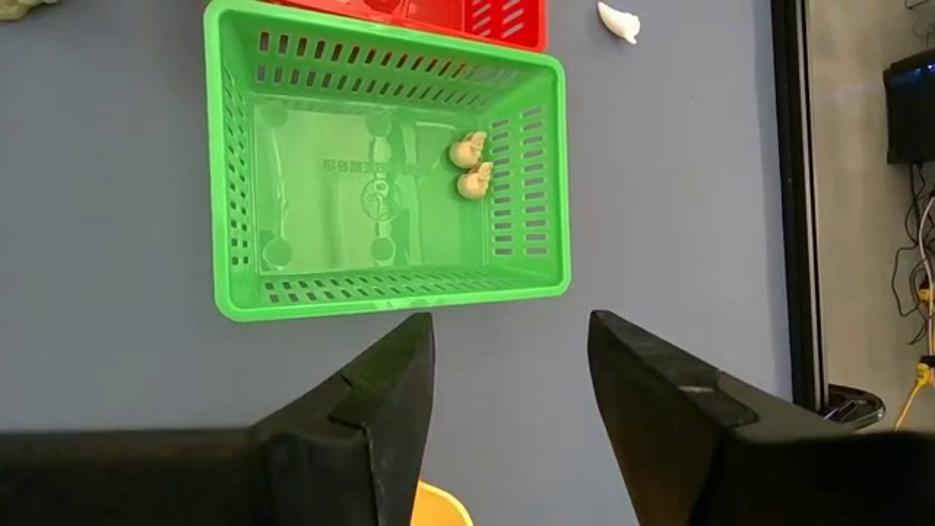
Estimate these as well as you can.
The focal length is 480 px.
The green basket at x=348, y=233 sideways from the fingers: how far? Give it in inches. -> left: 2.7 inches
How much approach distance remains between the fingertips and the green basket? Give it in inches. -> 5.1 inches
